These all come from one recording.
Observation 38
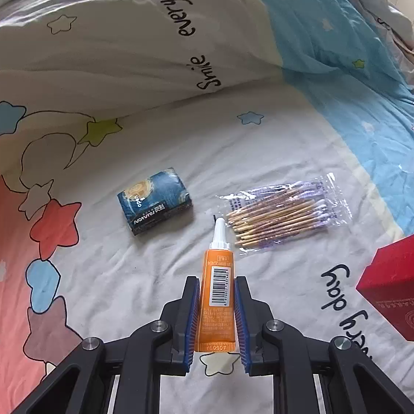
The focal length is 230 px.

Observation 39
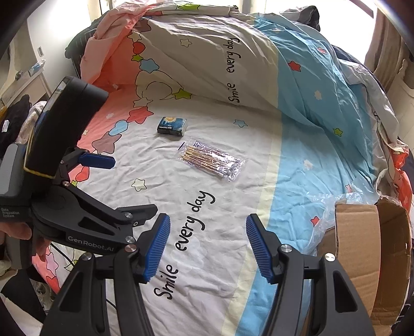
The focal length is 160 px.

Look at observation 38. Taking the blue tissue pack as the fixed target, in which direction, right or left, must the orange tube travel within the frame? Left
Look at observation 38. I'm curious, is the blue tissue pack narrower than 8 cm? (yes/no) Yes
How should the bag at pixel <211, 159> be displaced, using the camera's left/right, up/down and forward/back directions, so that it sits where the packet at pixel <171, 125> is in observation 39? 9.1 cm to the left / 8.3 cm up / 2.7 cm forward
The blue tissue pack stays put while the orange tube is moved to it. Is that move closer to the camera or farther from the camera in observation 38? Farther
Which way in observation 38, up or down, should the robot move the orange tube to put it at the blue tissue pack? Up
